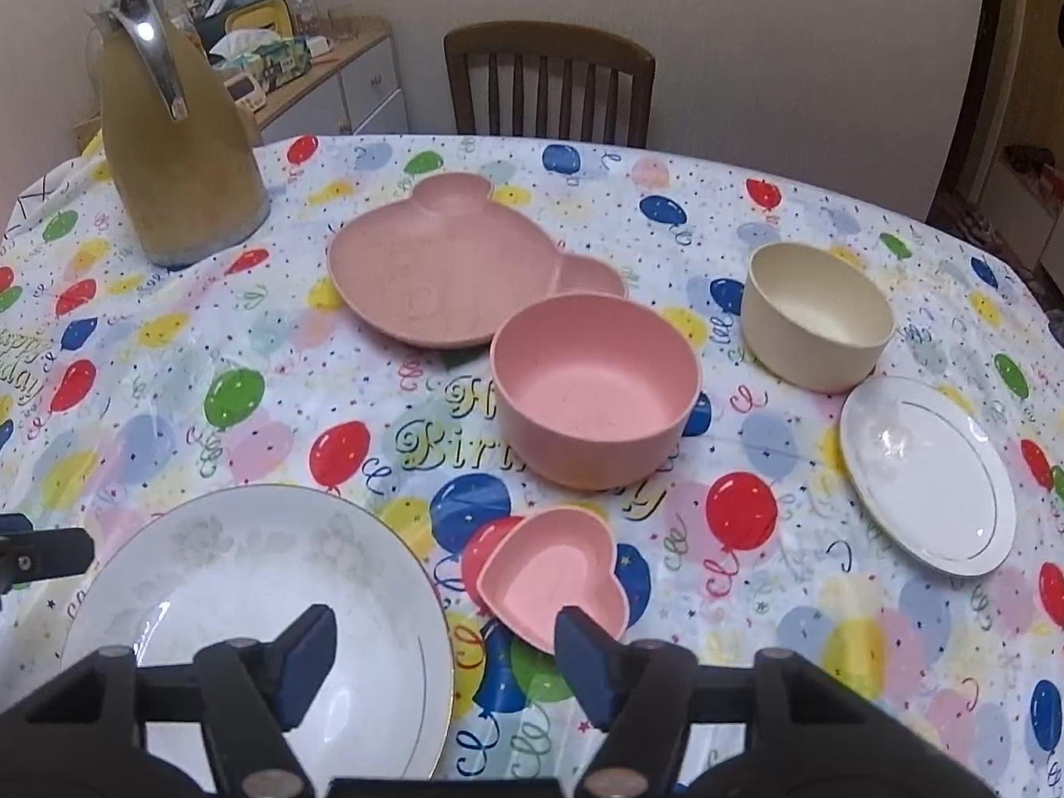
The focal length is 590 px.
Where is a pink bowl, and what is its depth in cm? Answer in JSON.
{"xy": [596, 380], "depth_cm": 35.6}
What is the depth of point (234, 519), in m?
0.30
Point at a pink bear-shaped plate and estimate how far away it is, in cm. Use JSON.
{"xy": [435, 268], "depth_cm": 44.0}
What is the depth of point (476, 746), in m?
0.24
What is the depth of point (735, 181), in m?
0.49
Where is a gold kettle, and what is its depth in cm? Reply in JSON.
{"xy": [183, 165], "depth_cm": 42.7}
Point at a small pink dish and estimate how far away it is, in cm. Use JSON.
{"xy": [557, 557], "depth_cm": 29.1}
